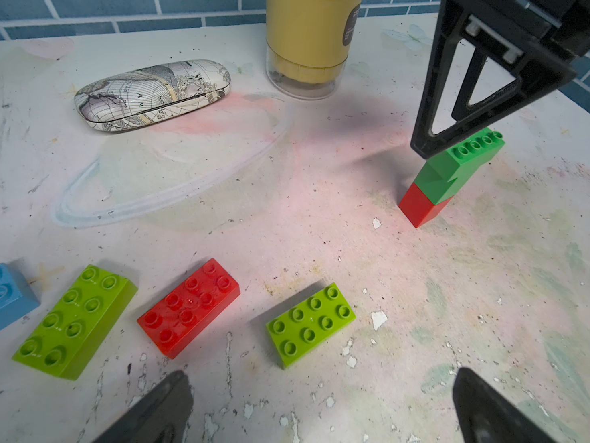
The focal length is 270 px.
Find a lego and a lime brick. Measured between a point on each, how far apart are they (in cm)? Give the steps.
Lego: at (57, 350), depth ≈ 16.7 cm
Lime brick: at (322, 315), depth ≈ 20.7 cm
Gap in the image plane ≈ 16.5 cm
Depth gap = 20.7 - 16.7 = 4.0 cm
Distance = √(gap in the image plane² + depth gap²) = √(16.5² + 4.0²) = 17.0 cm
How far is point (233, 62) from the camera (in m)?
0.39
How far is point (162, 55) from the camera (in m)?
0.37
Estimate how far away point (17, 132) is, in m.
0.27
